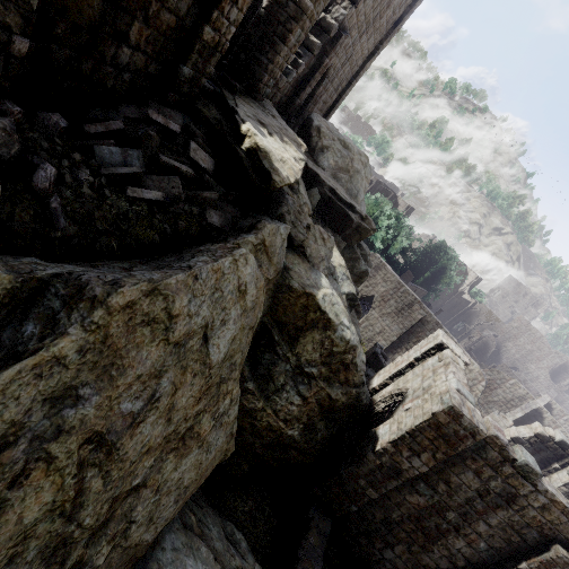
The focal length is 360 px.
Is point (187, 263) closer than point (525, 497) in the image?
Yes

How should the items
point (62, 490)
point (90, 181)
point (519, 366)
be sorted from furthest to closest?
point (519, 366)
point (90, 181)
point (62, 490)

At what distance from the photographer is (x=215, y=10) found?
8.09 metres

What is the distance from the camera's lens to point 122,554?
239 inches

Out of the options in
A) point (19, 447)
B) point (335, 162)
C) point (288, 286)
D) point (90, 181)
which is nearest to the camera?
point (19, 447)

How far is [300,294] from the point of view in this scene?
10.3m

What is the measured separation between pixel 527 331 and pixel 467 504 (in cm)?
8199

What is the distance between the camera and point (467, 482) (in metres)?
11.2

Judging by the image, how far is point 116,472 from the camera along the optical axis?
503 centimetres

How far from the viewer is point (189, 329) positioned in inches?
225

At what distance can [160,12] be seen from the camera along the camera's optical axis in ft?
23.7

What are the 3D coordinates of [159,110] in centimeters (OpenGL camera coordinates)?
(-300, 415, -857)

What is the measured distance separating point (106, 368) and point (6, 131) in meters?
3.49

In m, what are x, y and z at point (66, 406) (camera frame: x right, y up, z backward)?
(-2.66, -1.50, -4.13)

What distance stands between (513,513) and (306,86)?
17993mm

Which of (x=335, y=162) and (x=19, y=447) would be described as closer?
(x=19, y=447)

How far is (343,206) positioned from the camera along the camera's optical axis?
1862 centimetres

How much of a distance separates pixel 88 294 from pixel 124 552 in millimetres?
5133

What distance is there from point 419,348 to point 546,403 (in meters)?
36.4

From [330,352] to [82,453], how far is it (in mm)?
7650

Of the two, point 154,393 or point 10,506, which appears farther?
point 154,393

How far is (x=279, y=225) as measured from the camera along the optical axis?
32.0 ft

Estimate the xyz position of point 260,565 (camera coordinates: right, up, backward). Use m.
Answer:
(-0.70, -7.91, -9.84)
